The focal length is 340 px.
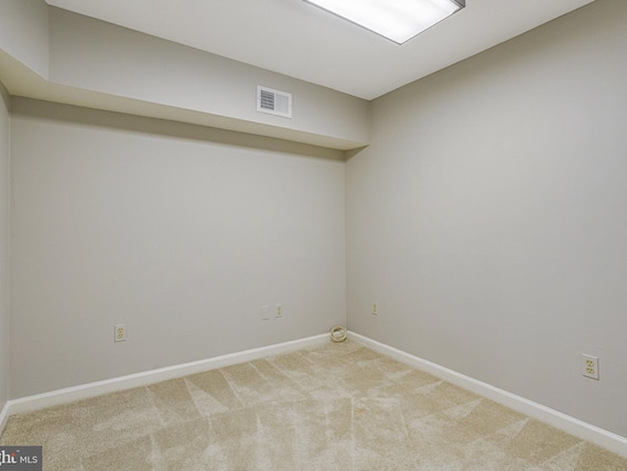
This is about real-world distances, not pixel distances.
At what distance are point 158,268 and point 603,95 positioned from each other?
3.27 meters

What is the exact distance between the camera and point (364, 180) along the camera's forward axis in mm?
3652

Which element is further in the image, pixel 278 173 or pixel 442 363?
pixel 278 173

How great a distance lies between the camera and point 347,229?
3885 mm

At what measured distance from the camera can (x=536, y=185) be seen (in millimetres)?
2244

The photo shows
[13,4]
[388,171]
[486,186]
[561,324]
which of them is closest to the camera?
[13,4]

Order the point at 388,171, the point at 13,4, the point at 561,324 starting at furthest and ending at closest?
the point at 388,171 > the point at 561,324 > the point at 13,4

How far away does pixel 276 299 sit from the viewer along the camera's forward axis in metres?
3.40

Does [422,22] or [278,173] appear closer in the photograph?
[422,22]

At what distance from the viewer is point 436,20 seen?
209 cm

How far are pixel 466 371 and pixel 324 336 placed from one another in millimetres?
1507

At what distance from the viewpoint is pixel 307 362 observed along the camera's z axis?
3165 mm

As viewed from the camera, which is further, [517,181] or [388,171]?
[388,171]

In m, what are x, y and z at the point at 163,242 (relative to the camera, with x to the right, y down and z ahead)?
(-1.24, 0.06, 2.81)

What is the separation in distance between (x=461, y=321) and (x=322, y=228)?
168cm

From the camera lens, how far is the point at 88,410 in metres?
2.30

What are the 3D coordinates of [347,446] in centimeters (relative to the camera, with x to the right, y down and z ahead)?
(20, 120, 192)

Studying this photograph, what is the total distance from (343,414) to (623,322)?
174cm

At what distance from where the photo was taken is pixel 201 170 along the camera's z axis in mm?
2977

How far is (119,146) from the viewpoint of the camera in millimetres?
2635

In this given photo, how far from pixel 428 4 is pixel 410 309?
2370mm

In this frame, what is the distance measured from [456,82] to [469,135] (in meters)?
0.46

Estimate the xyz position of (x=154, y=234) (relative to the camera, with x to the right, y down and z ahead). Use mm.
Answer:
(-1293, -8, 2776)
